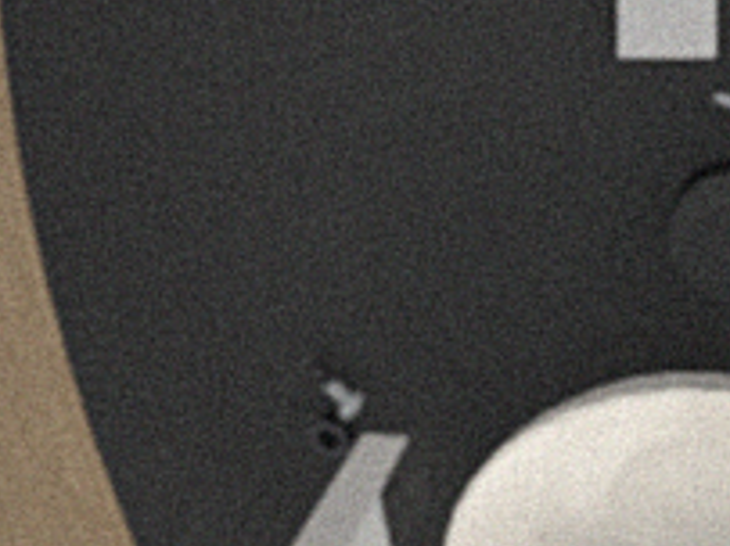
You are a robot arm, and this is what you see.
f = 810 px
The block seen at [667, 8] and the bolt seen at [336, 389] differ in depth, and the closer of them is the block.
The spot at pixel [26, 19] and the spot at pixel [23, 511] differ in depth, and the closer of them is the spot at pixel [26, 19].
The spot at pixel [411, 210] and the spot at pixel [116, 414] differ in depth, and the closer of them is the spot at pixel [411, 210].
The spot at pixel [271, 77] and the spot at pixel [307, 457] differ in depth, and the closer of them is the spot at pixel [271, 77].
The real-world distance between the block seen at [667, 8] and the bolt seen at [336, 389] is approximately twenty-two centimetres.
